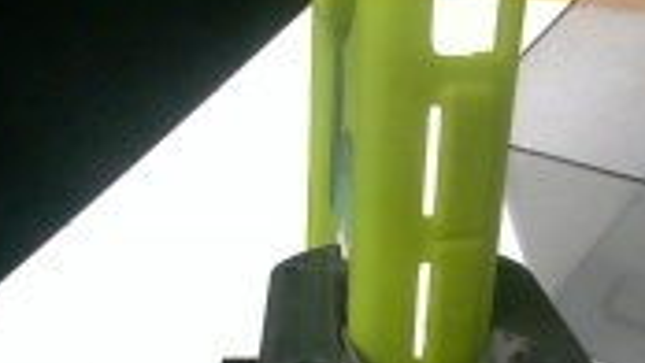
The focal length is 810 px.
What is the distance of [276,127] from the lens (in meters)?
0.460

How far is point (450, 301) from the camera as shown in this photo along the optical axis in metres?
0.079

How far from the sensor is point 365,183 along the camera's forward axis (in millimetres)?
77

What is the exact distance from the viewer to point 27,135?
38.85 inches

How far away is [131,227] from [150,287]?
0.054m

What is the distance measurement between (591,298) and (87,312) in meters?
0.253

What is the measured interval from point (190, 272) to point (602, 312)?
20.9 centimetres

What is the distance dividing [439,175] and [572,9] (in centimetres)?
20.3

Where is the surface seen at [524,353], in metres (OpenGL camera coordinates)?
(0.020, -0.017, -0.077)

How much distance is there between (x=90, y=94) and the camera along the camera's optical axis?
3.365 ft

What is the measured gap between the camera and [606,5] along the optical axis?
0.885ft

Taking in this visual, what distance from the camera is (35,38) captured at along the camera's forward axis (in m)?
0.960

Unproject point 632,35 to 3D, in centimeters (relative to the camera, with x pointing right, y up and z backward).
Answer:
(10.7, 5.0, -28.8)

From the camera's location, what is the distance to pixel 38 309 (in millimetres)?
416

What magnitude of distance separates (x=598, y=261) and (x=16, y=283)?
1.070 ft

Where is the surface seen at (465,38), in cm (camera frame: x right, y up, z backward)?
(7.8, 7.7, -45.1)

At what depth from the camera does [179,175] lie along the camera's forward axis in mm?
460

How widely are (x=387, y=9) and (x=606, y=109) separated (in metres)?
0.236
